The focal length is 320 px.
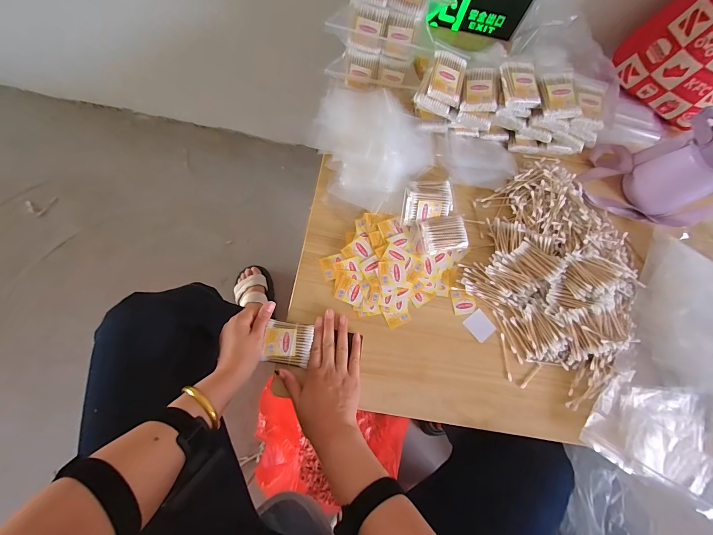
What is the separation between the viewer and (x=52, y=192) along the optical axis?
0.984 meters

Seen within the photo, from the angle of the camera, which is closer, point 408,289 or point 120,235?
point 408,289

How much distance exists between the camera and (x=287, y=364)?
1.545 ft

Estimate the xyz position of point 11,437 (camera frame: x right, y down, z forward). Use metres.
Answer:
(-1.016, 0.499, 0.939)

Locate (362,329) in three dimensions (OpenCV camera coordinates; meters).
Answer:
(0.009, 0.097, 0.495)

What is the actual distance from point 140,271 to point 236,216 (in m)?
0.336

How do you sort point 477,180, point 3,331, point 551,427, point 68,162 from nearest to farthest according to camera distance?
point 551,427, point 477,180, point 3,331, point 68,162

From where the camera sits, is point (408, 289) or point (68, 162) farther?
point (68, 162)

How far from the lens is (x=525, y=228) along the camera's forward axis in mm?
544

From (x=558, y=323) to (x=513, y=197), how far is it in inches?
8.75

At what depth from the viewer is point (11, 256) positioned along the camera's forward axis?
3.223ft

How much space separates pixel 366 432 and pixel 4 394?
1.060 meters

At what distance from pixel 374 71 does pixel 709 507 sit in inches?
32.10

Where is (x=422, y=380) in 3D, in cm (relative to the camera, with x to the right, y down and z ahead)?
(9.8, 16.9, 47.8)

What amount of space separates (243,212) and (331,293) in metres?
0.682

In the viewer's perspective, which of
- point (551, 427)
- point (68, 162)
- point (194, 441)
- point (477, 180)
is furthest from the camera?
point (68, 162)

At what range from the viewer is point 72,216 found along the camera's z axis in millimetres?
958

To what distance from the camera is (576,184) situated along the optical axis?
1.901 feet

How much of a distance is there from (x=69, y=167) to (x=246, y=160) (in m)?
0.540

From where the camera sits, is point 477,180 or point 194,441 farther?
point 477,180

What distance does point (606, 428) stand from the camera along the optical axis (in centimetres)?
48.6

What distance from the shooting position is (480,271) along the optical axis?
1.749ft

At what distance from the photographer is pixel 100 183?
1.001 m
